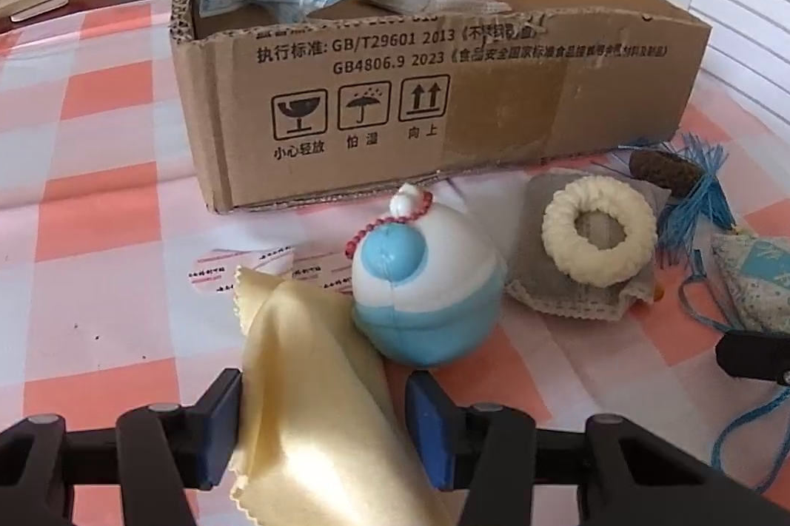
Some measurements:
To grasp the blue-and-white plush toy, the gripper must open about 5 centimeters.
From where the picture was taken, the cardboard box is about 20 centimeters away.
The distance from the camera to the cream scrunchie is 19 centimeters.
